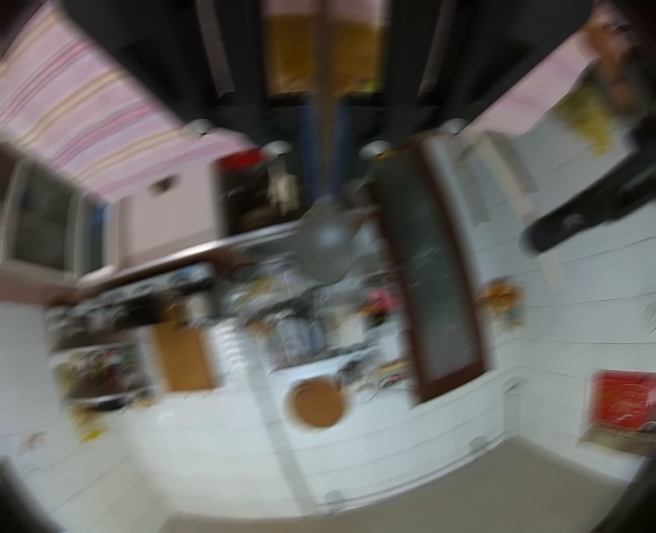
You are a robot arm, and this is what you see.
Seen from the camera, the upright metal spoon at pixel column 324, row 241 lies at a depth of 13 cm.
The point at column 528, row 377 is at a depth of 131 cm.
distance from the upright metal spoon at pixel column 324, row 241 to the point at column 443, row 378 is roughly 176 cm
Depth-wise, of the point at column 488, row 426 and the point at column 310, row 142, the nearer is the point at column 310, row 142.
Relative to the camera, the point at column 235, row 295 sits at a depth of 144 cm.
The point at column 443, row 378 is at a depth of 148 cm.
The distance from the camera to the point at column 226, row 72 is 4 cm.
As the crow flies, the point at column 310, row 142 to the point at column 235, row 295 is 149 cm.
